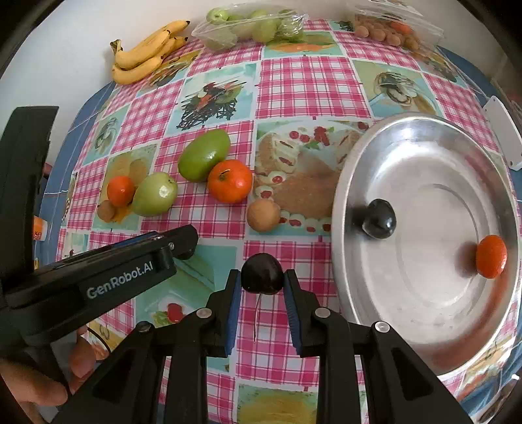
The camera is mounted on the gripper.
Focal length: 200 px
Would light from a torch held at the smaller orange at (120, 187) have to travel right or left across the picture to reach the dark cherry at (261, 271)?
right
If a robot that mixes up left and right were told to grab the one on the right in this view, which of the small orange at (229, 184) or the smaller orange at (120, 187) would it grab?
the smaller orange
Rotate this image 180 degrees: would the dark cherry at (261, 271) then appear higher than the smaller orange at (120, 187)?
yes
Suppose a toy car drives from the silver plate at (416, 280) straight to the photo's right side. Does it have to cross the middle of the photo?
no
